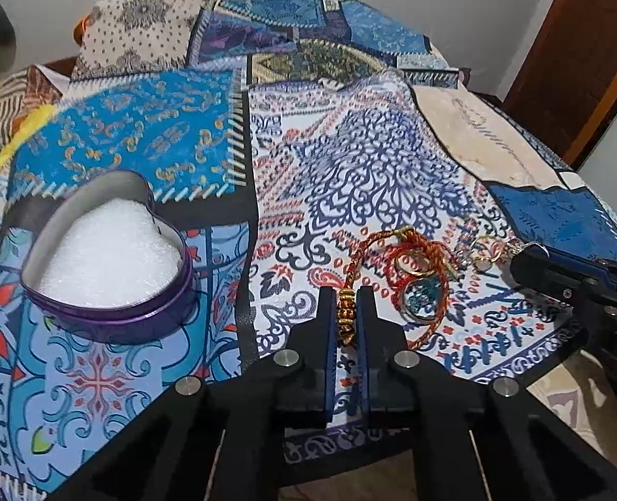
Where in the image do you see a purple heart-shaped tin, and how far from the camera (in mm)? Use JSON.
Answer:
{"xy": [160, 297], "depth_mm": 134}

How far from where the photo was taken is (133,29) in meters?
0.387

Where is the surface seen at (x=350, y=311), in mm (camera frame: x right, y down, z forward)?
(16, 24, 122)

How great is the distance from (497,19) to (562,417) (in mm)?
2135

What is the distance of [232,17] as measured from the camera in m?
0.494

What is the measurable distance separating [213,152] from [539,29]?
7.507 ft

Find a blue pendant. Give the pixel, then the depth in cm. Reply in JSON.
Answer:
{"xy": [421, 295], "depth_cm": 14.0}

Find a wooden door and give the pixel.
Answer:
(601,11)

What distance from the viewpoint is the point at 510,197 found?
0.198 m

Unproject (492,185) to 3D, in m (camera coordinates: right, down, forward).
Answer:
(0.135, -0.046, 0.204)

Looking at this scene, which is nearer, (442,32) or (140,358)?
(140,358)

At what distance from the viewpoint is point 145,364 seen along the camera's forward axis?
139mm

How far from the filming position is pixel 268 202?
0.206m

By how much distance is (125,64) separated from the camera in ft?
1.287

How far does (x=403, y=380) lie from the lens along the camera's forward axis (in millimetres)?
73

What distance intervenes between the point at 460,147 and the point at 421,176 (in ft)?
0.333

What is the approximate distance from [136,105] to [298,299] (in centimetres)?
25.2

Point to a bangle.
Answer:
(346,313)

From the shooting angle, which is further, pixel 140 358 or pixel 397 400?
pixel 140 358

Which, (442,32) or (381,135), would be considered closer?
(381,135)

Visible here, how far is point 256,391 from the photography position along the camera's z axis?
0.073m
